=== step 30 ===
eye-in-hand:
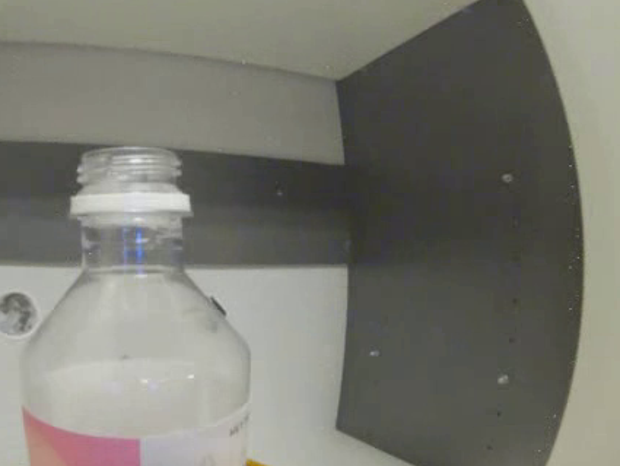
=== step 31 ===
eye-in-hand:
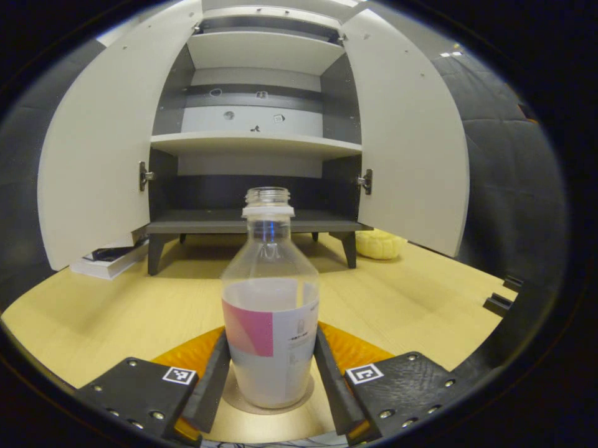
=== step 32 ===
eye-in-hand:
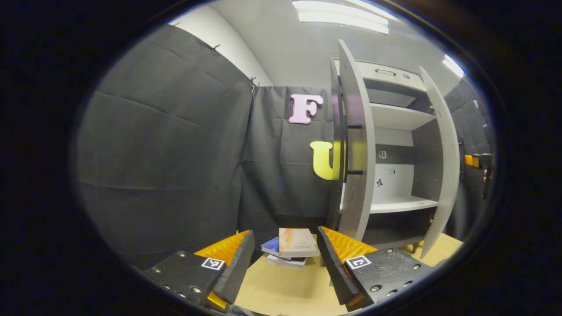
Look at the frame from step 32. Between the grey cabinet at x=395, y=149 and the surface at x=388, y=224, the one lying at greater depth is the grey cabinet at x=395, y=149.
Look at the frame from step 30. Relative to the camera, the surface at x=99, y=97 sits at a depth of 397 mm.
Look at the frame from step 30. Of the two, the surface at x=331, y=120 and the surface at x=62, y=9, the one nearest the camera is the surface at x=62, y=9.
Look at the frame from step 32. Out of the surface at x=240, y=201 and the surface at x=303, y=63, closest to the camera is the surface at x=240, y=201.
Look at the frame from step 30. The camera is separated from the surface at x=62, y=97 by 375 mm.
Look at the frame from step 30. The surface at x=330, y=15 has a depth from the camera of 406 mm.
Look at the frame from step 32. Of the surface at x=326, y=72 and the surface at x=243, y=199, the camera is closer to the surface at x=243, y=199.
